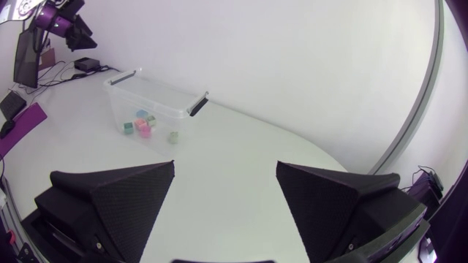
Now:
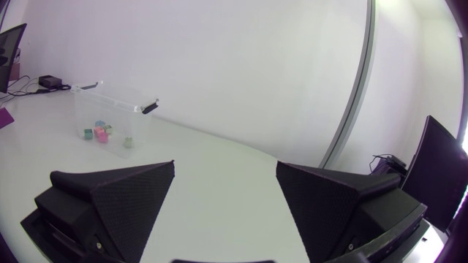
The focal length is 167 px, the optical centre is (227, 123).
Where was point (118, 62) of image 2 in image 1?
[160, 40]
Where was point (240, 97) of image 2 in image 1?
[301, 85]
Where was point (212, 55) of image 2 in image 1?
[270, 35]
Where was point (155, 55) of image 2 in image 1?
[203, 33]
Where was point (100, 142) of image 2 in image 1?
[142, 136]
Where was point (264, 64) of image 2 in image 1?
[329, 50]
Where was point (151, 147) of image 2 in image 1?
[199, 141]
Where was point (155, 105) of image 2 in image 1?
[205, 100]
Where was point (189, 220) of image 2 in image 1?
[233, 236]
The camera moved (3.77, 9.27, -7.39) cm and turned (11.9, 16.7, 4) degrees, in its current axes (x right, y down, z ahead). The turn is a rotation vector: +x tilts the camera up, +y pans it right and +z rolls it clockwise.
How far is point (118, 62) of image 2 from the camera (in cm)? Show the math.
In image 1: (160, 40)
Lens distortion: too large to triangulate
Estimated depth ≈ 71.7 cm
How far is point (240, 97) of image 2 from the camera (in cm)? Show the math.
In image 1: (301, 85)
Lens distortion: too large to triangulate
Estimated depth ≈ 79.4 cm
